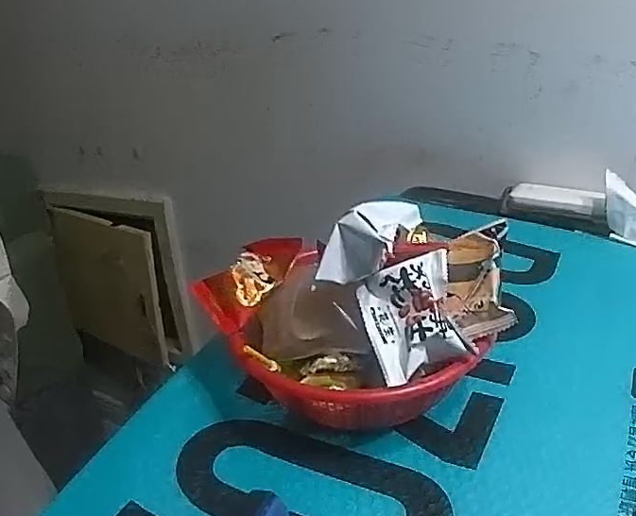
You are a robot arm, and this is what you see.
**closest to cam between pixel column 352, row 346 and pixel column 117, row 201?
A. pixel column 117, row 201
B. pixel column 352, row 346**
B

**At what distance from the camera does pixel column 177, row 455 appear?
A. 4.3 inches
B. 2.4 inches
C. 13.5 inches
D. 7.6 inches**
C

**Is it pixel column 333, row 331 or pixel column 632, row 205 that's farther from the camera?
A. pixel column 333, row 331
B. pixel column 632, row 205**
B

